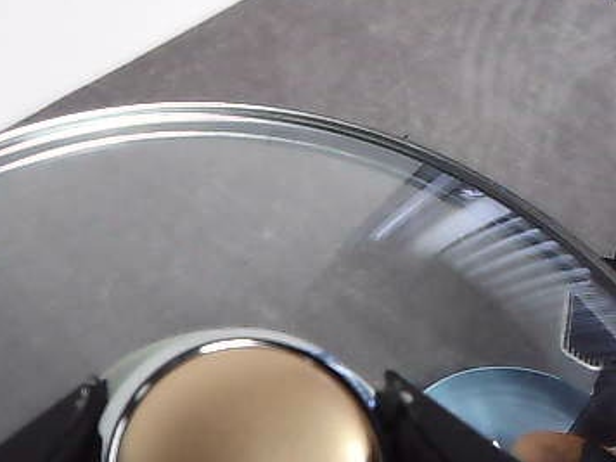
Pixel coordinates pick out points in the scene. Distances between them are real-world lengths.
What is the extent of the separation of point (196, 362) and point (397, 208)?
121mm

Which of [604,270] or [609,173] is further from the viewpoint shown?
[609,173]

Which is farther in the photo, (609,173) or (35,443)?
(609,173)

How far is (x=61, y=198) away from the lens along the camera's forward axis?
0.214m

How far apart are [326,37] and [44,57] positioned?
32.2 cm

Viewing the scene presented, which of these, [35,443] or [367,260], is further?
[367,260]

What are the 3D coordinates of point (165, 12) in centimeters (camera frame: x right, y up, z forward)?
(-16.1, 24.6, 88.0)

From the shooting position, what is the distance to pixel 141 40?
87.6 cm

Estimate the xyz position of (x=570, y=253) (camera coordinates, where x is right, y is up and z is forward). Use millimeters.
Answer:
(67, -6, 209)

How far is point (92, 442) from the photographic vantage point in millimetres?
111

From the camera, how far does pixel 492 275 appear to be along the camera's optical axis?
216 millimetres

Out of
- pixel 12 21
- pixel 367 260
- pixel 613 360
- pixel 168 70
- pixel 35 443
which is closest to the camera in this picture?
pixel 35 443

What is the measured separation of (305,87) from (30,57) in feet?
0.943

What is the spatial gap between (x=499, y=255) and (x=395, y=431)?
0.355ft

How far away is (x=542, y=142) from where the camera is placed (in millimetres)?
805

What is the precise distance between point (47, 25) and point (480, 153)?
445mm

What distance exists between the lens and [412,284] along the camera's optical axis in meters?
0.225

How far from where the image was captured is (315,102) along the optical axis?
0.837 metres

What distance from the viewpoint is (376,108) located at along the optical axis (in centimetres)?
83.5

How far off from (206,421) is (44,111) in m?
0.769

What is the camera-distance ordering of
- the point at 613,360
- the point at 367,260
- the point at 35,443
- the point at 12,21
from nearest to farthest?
the point at 35,443
the point at 613,360
the point at 367,260
the point at 12,21

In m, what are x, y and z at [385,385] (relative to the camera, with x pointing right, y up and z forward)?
(0.013, -0.026, 0.136)

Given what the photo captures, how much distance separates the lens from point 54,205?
215mm
